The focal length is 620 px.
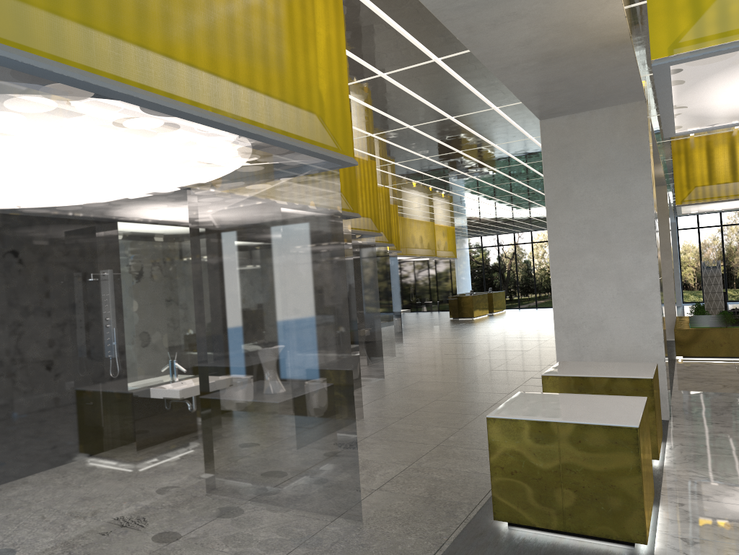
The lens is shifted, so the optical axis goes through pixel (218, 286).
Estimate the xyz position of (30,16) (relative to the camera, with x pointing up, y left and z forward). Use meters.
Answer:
(1.50, 1.05, 3.43)

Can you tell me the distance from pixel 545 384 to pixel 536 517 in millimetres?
3115

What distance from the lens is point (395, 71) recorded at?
980cm

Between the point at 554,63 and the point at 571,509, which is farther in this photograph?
the point at 554,63

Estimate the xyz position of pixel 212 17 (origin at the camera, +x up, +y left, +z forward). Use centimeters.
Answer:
(209, 5, 480)

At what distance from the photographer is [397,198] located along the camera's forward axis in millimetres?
24493

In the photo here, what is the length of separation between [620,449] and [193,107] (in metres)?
4.82

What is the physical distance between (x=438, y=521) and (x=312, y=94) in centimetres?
462

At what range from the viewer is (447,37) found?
8518 millimetres

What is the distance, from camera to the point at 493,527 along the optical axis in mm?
6306

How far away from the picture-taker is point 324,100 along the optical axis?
6.25 metres

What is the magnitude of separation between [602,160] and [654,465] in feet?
17.7

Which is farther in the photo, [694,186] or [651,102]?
[694,186]

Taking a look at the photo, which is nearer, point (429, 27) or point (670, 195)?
point (429, 27)

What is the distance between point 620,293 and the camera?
34.8 ft

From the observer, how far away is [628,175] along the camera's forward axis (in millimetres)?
10504

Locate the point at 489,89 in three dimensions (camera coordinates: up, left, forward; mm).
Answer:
(3521, -4843, 11026)

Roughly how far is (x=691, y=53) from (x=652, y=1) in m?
0.52

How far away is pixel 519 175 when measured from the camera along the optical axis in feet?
67.4

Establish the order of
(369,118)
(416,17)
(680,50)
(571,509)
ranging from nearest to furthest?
(680,50) < (571,509) < (416,17) < (369,118)

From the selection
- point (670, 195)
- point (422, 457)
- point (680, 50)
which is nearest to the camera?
point (680, 50)

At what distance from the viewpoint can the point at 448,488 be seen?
7543 millimetres

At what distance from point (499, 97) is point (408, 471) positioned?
7.34 m
